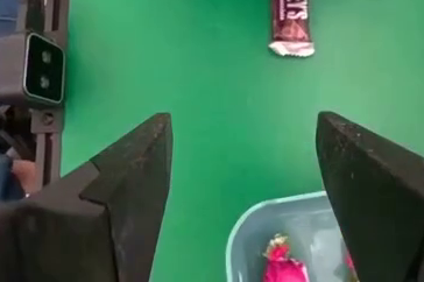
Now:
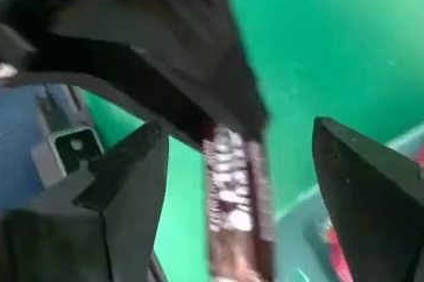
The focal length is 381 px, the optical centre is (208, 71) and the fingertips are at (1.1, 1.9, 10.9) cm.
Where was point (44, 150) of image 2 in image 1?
[11, 42]
